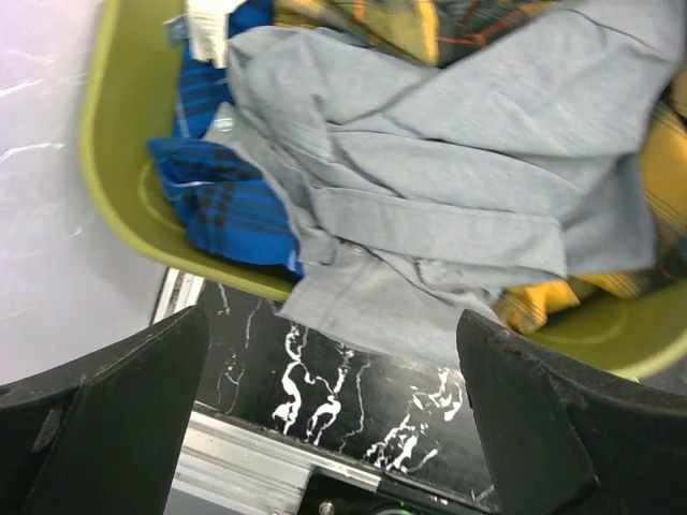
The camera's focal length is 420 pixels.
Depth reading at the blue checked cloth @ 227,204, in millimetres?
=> 260 mm
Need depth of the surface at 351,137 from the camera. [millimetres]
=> 266 mm
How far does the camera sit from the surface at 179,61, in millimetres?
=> 309 mm
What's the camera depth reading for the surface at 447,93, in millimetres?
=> 258 mm
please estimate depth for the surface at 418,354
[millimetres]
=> 237 mm
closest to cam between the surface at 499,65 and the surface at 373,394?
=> the surface at 499,65
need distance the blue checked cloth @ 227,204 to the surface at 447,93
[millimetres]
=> 152 mm
